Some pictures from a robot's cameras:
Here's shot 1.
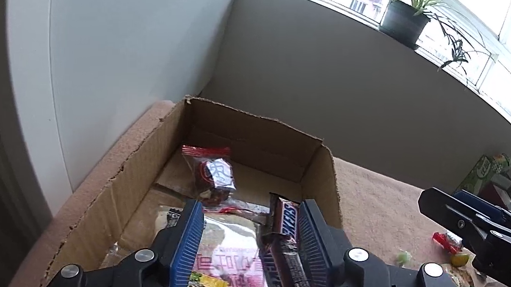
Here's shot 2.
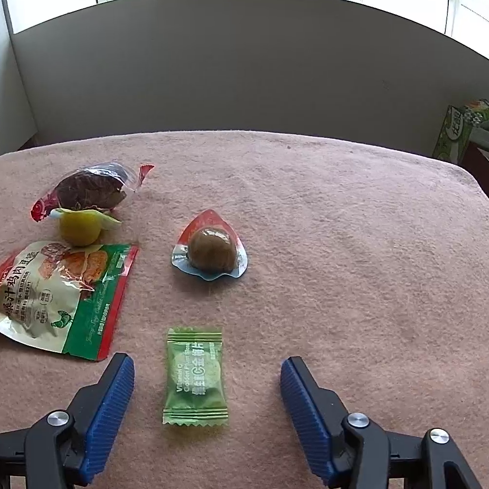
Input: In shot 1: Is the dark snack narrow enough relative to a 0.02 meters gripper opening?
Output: no
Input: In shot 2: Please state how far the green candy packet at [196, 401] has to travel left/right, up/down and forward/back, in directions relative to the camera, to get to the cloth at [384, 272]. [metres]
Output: 0.107 meters to the right, then 0.052 meters up, then 0.040 meters forward
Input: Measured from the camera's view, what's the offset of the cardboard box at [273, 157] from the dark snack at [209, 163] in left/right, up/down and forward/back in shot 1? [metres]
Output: 0.063 meters to the right, then 0.001 meters up, then 0.057 meters forward
